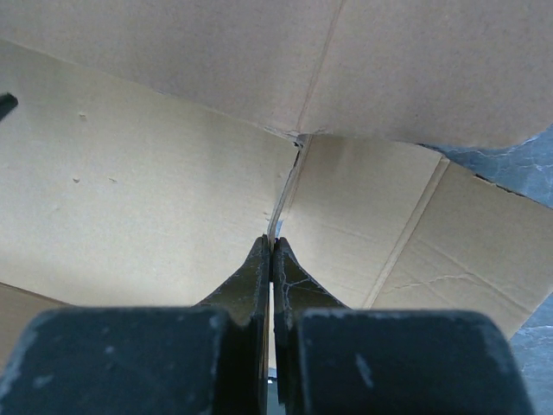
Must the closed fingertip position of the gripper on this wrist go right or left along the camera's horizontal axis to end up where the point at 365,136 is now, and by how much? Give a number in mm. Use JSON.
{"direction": "right", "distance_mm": 41}

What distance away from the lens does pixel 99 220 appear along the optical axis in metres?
0.199

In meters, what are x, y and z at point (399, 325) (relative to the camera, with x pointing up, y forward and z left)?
(-0.012, 0.033, -0.012)

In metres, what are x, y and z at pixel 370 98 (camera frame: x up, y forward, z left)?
(0.045, 0.139, -0.039)

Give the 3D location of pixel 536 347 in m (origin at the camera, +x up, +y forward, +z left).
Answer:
(-0.082, 0.198, -0.154)

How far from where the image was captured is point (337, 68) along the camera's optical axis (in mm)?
137

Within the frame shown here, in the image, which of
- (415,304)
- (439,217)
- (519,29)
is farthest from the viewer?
(415,304)

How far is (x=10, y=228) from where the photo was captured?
0.702 feet

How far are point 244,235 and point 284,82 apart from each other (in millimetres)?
86

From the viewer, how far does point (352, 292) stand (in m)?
0.195

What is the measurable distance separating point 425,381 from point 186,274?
0.639ft

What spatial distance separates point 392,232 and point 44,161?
19.3 centimetres

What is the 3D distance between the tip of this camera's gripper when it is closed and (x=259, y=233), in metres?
0.039

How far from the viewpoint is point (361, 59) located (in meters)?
0.134

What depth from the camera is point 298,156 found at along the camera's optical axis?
16.2 cm

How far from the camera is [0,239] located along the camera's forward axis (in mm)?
220

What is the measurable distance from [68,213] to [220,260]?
0.096m

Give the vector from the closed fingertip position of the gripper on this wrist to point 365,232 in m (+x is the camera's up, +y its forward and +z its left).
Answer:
(0.005, 0.026, -0.048)

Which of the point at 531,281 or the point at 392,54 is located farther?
the point at 531,281

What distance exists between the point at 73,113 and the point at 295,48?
11.7 cm

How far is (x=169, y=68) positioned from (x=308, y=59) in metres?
0.058

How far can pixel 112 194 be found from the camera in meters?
0.190

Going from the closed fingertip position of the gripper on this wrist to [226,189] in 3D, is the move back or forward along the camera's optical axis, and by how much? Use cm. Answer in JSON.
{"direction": "forward", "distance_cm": 2.8}

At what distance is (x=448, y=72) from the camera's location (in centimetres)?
13.2

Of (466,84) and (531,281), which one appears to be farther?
(531,281)

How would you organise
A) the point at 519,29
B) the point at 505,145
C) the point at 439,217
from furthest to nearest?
the point at 439,217 > the point at 505,145 > the point at 519,29

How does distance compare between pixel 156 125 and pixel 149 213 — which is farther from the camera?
pixel 149 213
